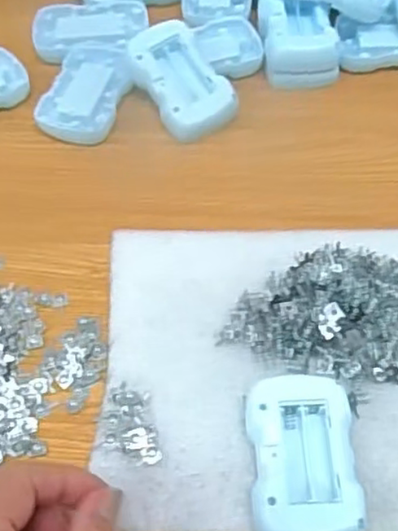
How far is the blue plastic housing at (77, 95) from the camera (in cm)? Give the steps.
Endpoints: (108, 44), (62, 142)
Real size ~ 7.9 cm
Apparent size = sqrt((108 - 62)**2 + (142 - 44)**2) = 108 px
Focal length ~ 650 px
Distance from the camera = focal length * real size / apparent size = 650 * 7.9 / 108 = 47.5 cm
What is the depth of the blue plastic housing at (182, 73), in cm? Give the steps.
Endpoints: (147, 29), (215, 131)
Real size ~ 8.7 cm
Apparent size = sqrt((215 - 147)**2 + (131 - 29)**2) = 123 px
Distance from the camera = focal length * real size / apparent size = 650 * 8.7 / 123 = 46.0 cm
